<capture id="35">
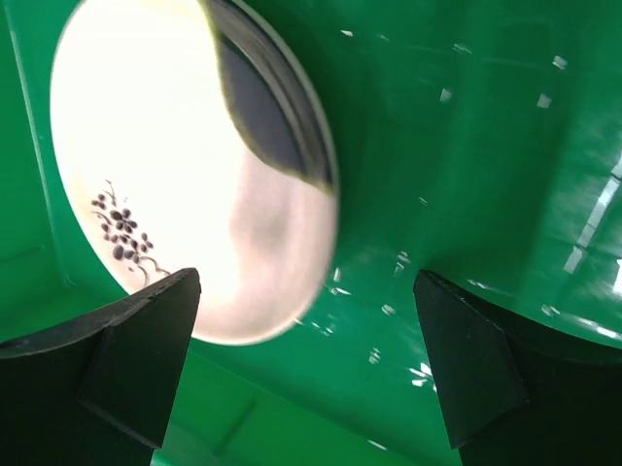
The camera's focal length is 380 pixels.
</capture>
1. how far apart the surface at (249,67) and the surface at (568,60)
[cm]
Roughly 9.8 cm.
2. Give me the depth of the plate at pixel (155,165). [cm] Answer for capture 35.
Close to 17.8 cm.
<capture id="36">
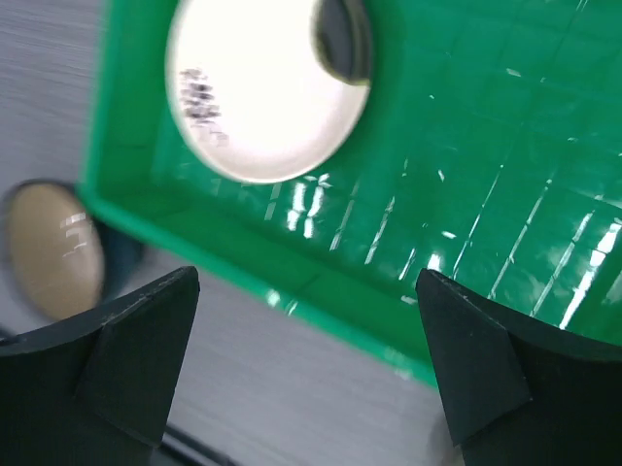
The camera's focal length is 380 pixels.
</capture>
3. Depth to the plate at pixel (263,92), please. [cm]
The depth is 25.1 cm.
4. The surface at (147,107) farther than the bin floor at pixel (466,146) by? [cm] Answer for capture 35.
About 3.9 cm further away.
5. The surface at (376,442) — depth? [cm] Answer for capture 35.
That's 19.8 cm.
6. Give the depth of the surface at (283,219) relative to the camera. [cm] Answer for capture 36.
The camera is 27.5 cm from the surface at (283,219).
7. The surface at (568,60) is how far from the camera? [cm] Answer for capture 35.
Roughly 10.6 cm.
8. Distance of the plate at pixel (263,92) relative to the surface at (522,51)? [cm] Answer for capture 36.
About 15.3 cm apart.
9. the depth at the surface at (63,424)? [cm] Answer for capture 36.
Estimated at 7.1 cm.
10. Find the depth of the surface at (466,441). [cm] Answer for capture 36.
Depth: 10.3 cm.
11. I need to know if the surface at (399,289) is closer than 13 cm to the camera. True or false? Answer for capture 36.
False
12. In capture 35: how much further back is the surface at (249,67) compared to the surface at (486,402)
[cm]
It's 4.3 cm farther away.
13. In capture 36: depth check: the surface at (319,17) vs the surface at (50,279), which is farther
Farther: the surface at (50,279)
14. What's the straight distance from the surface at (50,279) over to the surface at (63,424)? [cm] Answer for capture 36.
I get 28.0 cm.
